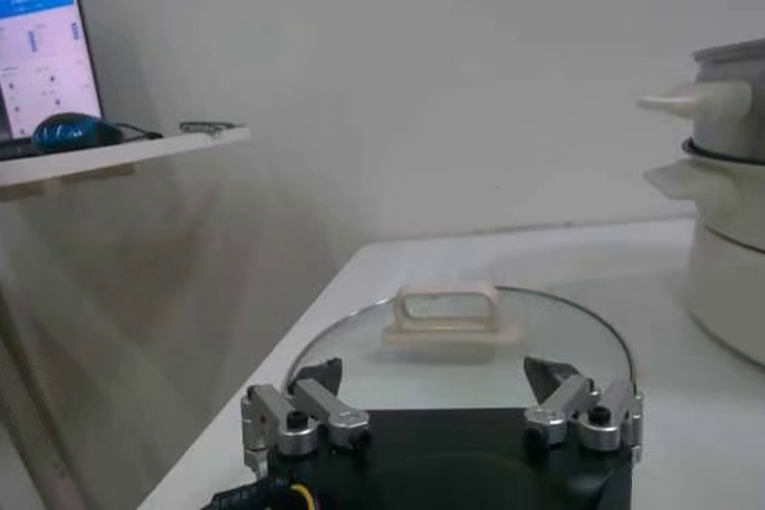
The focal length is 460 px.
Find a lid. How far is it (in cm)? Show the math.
Position in the image: (438, 367)
Opposite edges: (304, 351), (626, 344)
Size in the image = √((626 − 304)² + (351 − 344)²) = 322 px
True size ≈ 28.7 cm
Depth = focal length × true size / size in the image = 460 × 28.7 / 322 = 41.0 cm
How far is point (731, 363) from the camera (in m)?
0.34
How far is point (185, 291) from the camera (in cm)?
85.7
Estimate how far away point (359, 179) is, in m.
0.73
